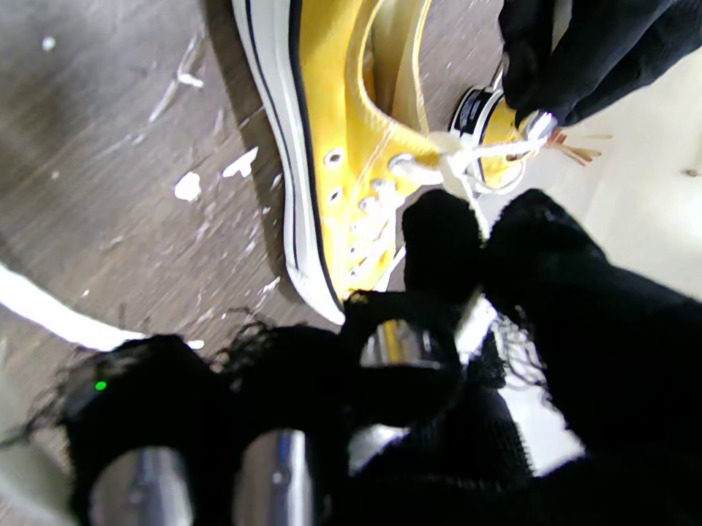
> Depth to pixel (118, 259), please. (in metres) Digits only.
0.154
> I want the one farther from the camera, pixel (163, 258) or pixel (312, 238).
pixel (312, 238)
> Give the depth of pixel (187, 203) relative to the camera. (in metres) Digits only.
0.170
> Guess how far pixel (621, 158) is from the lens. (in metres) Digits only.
0.619
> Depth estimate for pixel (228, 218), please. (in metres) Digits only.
0.197
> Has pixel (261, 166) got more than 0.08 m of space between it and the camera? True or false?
True.
